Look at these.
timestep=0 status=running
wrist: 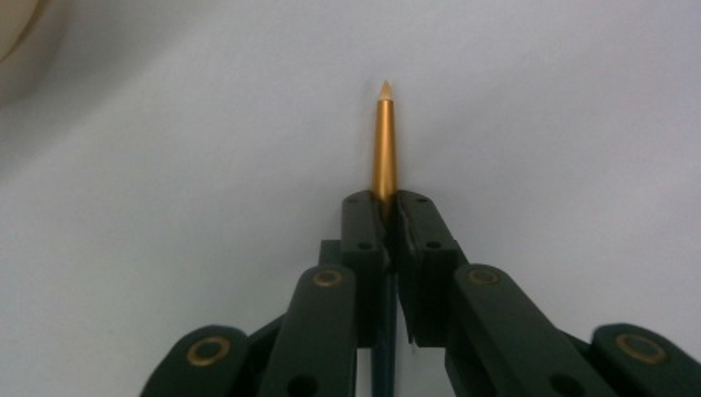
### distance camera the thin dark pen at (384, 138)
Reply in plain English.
The camera is separated from the thin dark pen at (384, 138) by 0.10 meters.

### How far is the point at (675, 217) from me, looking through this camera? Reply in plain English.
The estimated depth of the point at (675, 217) from the camera is 0.11 meters.

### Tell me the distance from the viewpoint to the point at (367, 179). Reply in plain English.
From the lens, the point at (367, 179) is about 0.10 meters away.

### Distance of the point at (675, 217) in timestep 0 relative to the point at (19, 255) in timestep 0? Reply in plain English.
Measured point to point, the point at (19, 255) in timestep 0 and the point at (675, 217) in timestep 0 are 0.20 meters apart.

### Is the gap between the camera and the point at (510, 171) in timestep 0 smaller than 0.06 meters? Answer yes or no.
No

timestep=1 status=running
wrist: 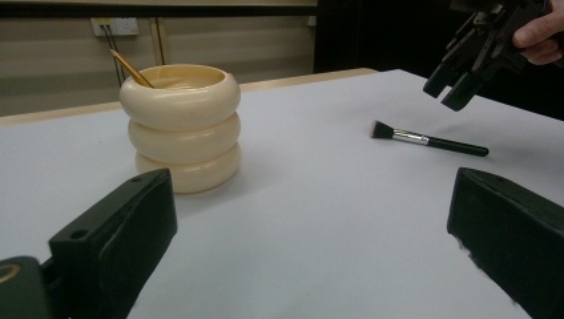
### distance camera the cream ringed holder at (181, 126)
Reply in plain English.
The distance from the camera to the cream ringed holder at (181, 126) comes out to 0.23 meters.

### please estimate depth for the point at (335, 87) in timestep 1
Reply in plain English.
Along the camera's viewing axis, the point at (335, 87) in timestep 1 is 0.57 meters out.

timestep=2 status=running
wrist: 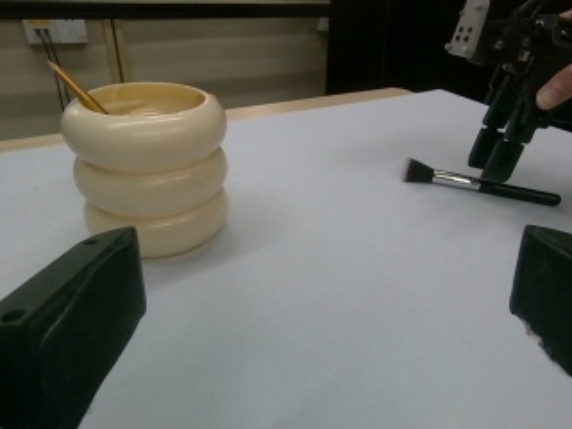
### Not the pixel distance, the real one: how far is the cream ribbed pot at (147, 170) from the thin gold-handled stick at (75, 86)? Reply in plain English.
The estimated distance from the thin gold-handled stick at (75, 86) to the cream ribbed pot at (147, 170) is 0.07 meters.

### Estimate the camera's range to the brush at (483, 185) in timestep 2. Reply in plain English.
The depth of the brush at (483, 185) in timestep 2 is 0.38 meters.

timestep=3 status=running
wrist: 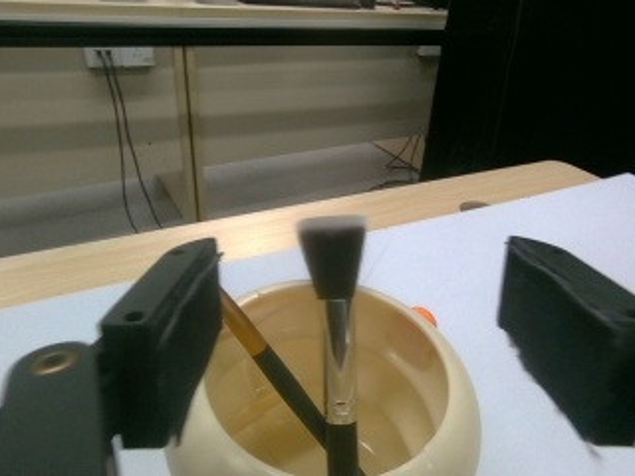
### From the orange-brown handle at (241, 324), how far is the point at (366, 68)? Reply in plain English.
Measured point to point, the orange-brown handle at (241, 324) and the point at (366, 68) are 1.63 meters apart.

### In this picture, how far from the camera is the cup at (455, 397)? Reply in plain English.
The camera is separated from the cup at (455, 397) by 0.13 meters.

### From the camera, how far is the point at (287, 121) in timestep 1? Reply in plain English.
Looking through the camera, the point at (287, 121) in timestep 1 is about 0.42 meters away.

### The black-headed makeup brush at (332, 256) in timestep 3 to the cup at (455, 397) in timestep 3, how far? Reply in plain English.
The distance of the black-headed makeup brush at (332, 256) in timestep 3 from the cup at (455, 397) in timestep 3 is about 0.06 meters.

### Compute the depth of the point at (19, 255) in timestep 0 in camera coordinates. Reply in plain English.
Seen from the camera, the point at (19, 255) in timestep 0 lies at a depth of 0.10 meters.

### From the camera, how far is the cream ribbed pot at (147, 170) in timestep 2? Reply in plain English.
The cream ribbed pot at (147, 170) in timestep 2 sits 0.23 meters from the camera.

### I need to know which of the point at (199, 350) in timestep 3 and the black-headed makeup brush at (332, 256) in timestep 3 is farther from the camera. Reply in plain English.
Of the two, the point at (199, 350) in timestep 3 and the black-headed makeup brush at (332, 256) in timestep 3, the farther is the black-headed makeup brush at (332, 256) in timestep 3.

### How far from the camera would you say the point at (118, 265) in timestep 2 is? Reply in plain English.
The distance from the camera to the point at (118, 265) in timestep 2 comes out to 0.08 meters.

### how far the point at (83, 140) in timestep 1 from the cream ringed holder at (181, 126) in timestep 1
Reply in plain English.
A string stretched from the point at (83, 140) in timestep 1 to the cream ringed holder at (181, 126) in timestep 1 would measure 0.20 meters.

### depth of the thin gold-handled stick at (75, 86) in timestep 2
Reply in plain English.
The camera sees the thin gold-handled stick at (75, 86) in timestep 2 at a depth of 0.23 meters.

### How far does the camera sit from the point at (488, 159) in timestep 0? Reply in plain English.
From where the picture was taken, the point at (488, 159) in timestep 0 is about 0.11 meters away.

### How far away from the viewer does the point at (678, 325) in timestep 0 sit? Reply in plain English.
In camera coordinates, the point at (678, 325) in timestep 0 has a depth of 0.12 meters.

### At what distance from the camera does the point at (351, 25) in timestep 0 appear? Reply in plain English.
The range from the camera to the point at (351, 25) in timestep 0 is 0.10 meters.

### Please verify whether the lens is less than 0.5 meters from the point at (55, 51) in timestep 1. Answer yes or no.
No

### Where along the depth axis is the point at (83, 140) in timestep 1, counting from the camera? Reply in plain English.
Looking through the camera, the point at (83, 140) in timestep 1 is about 0.35 meters away.

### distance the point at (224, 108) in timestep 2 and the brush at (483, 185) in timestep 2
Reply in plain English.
The real-world distance between the point at (224, 108) in timestep 2 and the brush at (483, 185) in timestep 2 is approximately 1.51 meters.

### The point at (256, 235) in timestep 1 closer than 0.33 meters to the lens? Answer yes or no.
Yes

